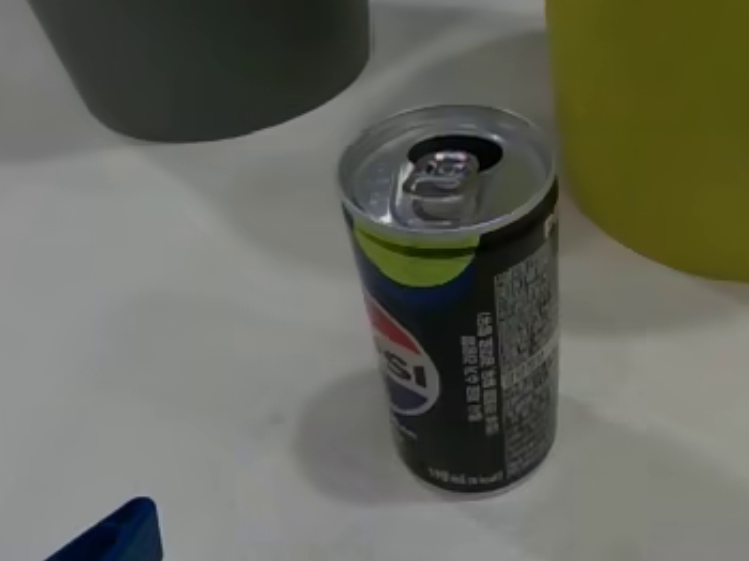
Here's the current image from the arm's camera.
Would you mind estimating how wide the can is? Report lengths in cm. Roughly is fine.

5 cm

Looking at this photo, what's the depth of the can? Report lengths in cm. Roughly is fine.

18 cm

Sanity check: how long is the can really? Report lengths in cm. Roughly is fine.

11 cm

